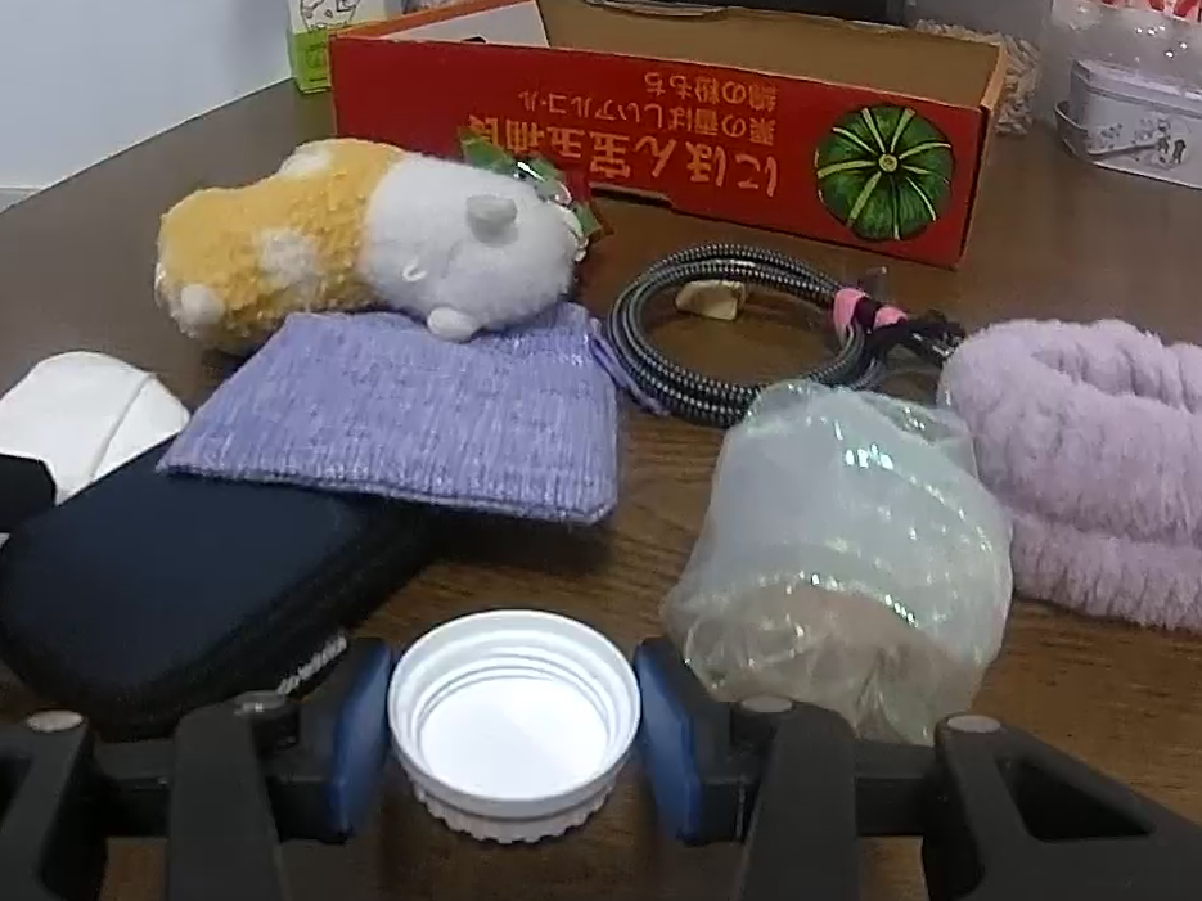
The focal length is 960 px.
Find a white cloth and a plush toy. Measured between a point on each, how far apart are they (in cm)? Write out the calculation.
White cloth: pixel (86, 410), depth ≈ 26.0 cm
Plush toy: pixel (358, 225), depth ≈ 30.5 cm
Difference in the image plane ≈ 9.6 cm
Depth difference = 30.5 - 26.0 = 4.5 cm
Straight-line distance = sqrt(difference in the image plane^2 + depth difference^2) = sqrt(9.6^2 + 4.5^2) = 10.6 cm
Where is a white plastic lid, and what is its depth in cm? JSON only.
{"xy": [514, 712], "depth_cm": 13.1}
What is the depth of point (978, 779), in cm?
7.5
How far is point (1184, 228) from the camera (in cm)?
43.9
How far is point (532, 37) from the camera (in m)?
0.63
